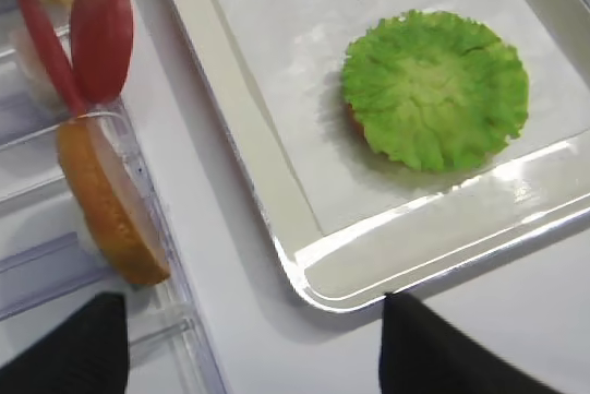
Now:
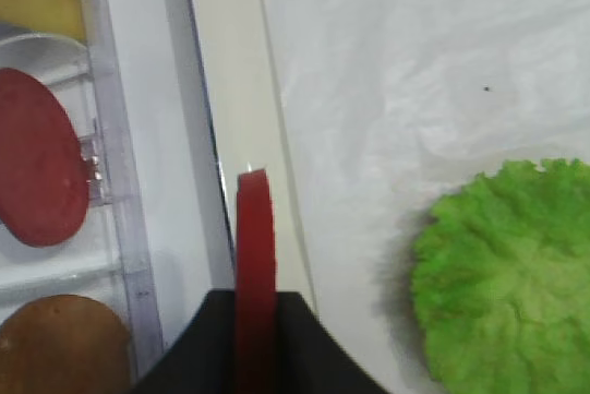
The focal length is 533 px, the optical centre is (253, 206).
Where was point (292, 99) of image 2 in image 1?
[234, 23]
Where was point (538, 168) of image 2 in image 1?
[400, 19]
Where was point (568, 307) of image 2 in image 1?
[444, 92]
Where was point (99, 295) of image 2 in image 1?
hidden
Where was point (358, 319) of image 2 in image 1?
[314, 149]
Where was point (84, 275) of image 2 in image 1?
hidden
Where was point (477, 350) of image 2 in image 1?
[398, 130]
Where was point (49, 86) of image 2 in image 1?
hidden
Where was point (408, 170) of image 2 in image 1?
[322, 51]
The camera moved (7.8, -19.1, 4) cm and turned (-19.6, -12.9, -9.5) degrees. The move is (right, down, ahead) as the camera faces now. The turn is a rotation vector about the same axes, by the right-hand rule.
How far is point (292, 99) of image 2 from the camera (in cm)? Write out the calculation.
Match in image 1: (234, 23)
Lens distortion: small
With the camera's turn undone = (234, 23) rotated by (19.6, 12.9, 9.5) degrees = (421, -217)
Disparity in y = -217 − 99 = -316 px
Pixels from centre = -217 − 206 = -423 px
Depth = (focal length × move down − pixels from centre × move ahead) / disparity = (533 × (-19.1) − (-423) × 4) / (-316) = (-10180.3 − (-1692)) / (-316) = -8488.3 / (-316) = 26.9 cm
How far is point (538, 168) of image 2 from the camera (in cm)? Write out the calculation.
Match in image 1: (400, 19)
Lens distortion: small
With the camera's turn undone = (400, 19) rotated by (19.6, 12.9, 9.5) degrees = (651, -213)
Disparity in y = -213 − 168 = -381 px
Pixels from centre = -213 − 206 = -419 px
Depth = (focal length × move down − pixels from centre × move ahead) / disparity = (533 × (-19.1) − (-419) × 4) / (-381) = (-10180.3 − (-1676)) / (-381) = -8504.3 / (-381) = 22.3 cm
